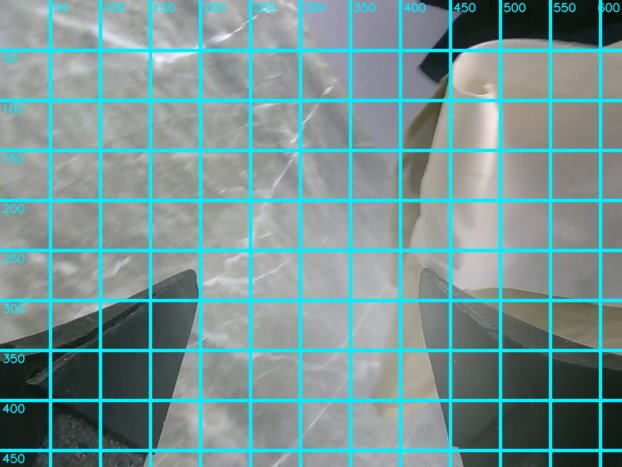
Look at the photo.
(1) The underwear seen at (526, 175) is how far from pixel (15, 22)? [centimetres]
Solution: Around 22.8 cm.
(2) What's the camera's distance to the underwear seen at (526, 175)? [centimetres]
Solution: 12.3 cm, roughly.
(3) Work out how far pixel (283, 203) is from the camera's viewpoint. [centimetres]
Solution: The depth is 29.6 cm.
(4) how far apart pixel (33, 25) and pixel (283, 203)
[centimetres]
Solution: I'd say 17.5 cm.
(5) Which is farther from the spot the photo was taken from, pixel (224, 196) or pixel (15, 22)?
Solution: Farther: pixel (224, 196)
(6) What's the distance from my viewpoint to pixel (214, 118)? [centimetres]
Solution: Around 26.6 cm.
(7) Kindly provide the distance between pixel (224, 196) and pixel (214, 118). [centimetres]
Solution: 5.9 cm or so.
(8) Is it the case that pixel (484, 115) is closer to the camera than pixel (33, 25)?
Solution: Yes.
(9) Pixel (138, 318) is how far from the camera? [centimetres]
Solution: Somewhere near 10.4 cm.
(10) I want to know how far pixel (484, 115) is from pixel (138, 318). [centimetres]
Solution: About 11.2 cm.
